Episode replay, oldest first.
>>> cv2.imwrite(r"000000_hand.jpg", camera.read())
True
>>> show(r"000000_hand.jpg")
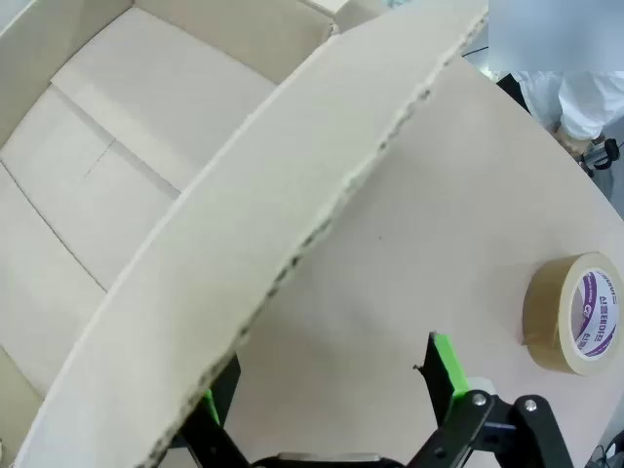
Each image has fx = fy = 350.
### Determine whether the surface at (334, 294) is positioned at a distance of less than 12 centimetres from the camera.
No

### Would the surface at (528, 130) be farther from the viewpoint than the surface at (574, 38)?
No

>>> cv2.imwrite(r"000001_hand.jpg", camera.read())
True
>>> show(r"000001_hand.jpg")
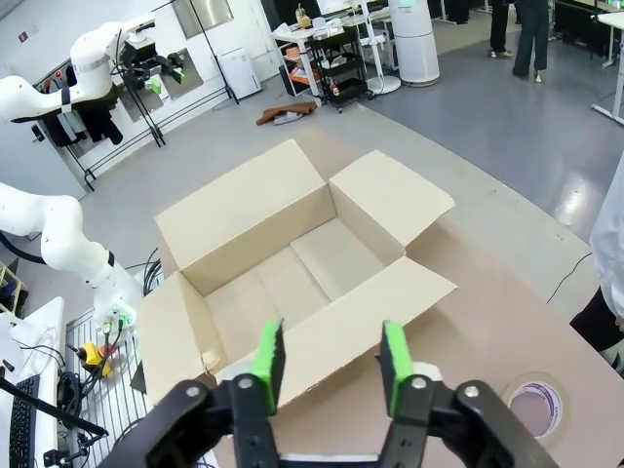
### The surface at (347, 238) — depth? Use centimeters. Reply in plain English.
The camera's distance to the surface at (347, 238) comes out to 71.9 centimetres.

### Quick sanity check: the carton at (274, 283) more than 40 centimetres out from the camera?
Yes

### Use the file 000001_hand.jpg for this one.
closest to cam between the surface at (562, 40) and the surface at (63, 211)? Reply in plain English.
Comparing how far the surface at (562, 40) and the surface at (63, 211) are from the camera, the nearer is the surface at (63, 211).

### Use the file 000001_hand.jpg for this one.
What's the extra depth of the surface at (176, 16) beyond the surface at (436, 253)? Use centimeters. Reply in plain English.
Relative to the camera, the surface at (176, 16) is deeper than the surface at (436, 253) by 253.3 centimetres.

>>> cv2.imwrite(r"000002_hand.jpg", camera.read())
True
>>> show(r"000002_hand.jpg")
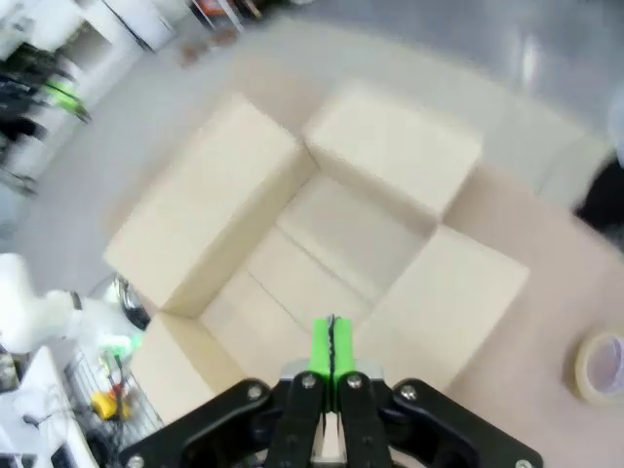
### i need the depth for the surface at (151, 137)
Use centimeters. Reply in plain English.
The distance between the lens and the surface at (151, 137) is 233.2 centimetres.

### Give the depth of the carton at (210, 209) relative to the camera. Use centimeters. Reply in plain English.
The photo places the carton at (210, 209) at a depth of 51.5 centimetres.

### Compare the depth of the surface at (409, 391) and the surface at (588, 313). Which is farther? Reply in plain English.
Between the surface at (409, 391) and the surface at (588, 313), the more distant from the lens is the surface at (588, 313).

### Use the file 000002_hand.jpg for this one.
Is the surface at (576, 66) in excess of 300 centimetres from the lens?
No

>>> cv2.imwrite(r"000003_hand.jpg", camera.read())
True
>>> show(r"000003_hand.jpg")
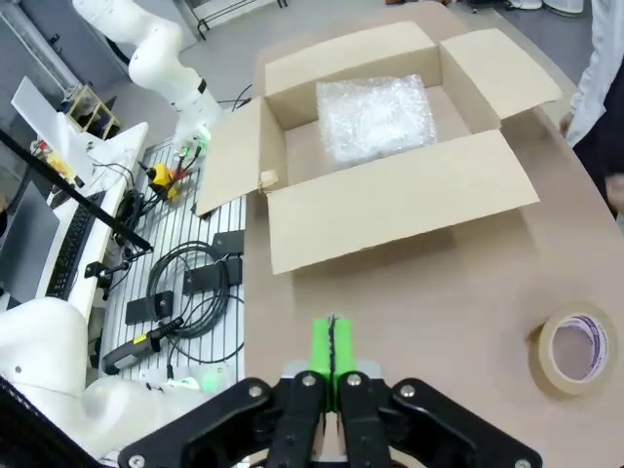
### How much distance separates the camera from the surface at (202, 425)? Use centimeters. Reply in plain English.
Seen from the camera, the surface at (202, 425) lies at a depth of 8.1 centimetres.

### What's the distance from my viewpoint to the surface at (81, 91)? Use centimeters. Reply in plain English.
The estimated depth of the surface at (81, 91) from the camera is 262.1 centimetres.

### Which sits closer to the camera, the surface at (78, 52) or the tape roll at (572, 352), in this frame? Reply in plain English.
Between the surface at (78, 52) and the tape roll at (572, 352), the one closer to the camera is the tape roll at (572, 352).

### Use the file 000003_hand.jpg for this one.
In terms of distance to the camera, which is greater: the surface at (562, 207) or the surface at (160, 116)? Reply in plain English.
Depth comparison of the surface at (562, 207) and the surface at (160, 116): the farther is the surface at (160, 116).

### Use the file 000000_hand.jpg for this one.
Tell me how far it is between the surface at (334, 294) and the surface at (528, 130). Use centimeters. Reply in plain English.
A string stretched from the surface at (334, 294) to the surface at (528, 130) would measure 26.7 centimetres.

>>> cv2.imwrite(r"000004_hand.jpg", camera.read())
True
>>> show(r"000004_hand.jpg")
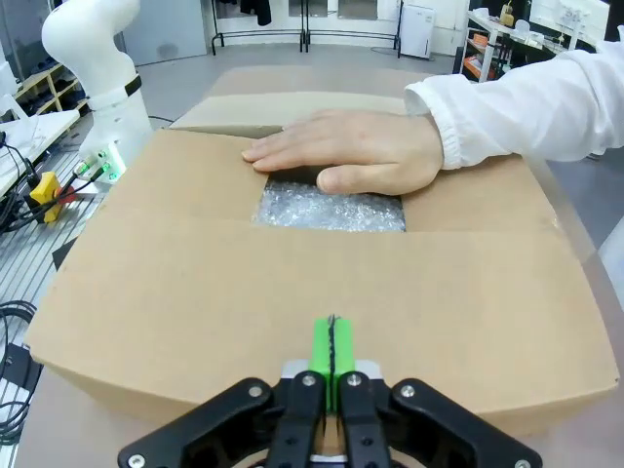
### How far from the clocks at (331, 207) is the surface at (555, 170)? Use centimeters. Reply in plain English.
The 3D distance between the surface at (555, 170) and the clocks at (331, 207) comes to 247.1 centimetres.

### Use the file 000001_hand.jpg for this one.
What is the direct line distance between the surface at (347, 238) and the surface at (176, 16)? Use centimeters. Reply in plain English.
Between the surface at (347, 238) and the surface at (176, 16), the distance is 389.8 centimetres.

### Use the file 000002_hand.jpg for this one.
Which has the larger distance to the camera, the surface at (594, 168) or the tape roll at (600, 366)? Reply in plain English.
Comparing the tape roll at (600, 366) and the surface at (594, 168), the more distant object is the surface at (594, 168).

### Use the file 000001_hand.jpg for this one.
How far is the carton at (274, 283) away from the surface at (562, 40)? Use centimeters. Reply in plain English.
The straight-line distance between the carton at (274, 283) and the surface at (562, 40) is 517.1 centimetres.

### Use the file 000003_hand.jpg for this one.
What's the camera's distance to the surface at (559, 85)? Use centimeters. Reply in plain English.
Along the camera's viewing axis, the surface at (559, 85) is 160.9 centimetres out.

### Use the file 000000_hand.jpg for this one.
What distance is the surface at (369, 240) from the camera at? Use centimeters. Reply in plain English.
From the lens, the surface at (369, 240) is about 26.7 centimetres away.

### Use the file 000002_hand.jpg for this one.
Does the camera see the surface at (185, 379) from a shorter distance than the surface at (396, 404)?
No

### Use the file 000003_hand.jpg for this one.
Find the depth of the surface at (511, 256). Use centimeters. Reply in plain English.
The camera's distance to the surface at (511, 256) comes out to 42.6 centimetres.

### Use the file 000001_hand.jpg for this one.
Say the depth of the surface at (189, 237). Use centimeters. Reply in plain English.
The surface at (189, 237) sits 66.9 centimetres from the camera.

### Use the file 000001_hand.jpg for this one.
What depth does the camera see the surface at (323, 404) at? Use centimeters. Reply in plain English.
The distance from the camera to the surface at (323, 404) is 50.1 centimetres.

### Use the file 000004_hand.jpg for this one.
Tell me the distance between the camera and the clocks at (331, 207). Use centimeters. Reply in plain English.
Seen from the camera, the clocks at (331, 207) lie at a depth of 25.1 centimetres.

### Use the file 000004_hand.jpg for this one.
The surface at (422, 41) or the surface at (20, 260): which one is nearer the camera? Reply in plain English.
From the camera's viewpoint, the closer of the surface at (422, 41) and the surface at (20, 260) is the surface at (20, 260).

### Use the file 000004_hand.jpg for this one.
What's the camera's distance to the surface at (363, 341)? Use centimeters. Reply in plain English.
The camera is separated from the surface at (363, 341) by 15.7 centimetres.

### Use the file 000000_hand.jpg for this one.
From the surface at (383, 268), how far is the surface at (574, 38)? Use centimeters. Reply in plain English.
The straight-line distance between the surface at (383, 268) and the surface at (574, 38) is 58.3 centimetres.

